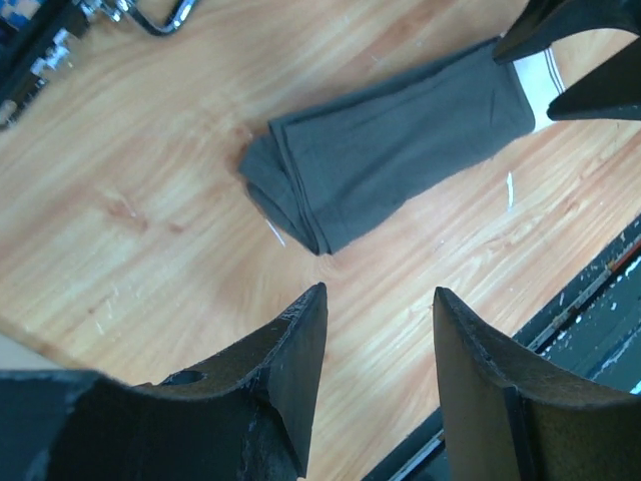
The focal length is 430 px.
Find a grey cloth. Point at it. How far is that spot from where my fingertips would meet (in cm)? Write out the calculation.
Where the fingertips would meet: pixel (379, 295), depth ≈ 14.9 cm
Grey cloth: pixel (348, 155), depth ≈ 29.9 cm
Forward = object depth − fingertip depth = 29.9 − 14.9 = 15.0 cm
Right of the fingertips ≈ -2.3 cm
Down from the fingertips ≈ -7.9 cm
Total distance = √(forward² + right² + down²) = √(15.0² + (-2.3)² + (-7.9)²) = 17.1 cm
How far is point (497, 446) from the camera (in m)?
0.068
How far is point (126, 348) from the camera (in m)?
0.295
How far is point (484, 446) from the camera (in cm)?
7.6
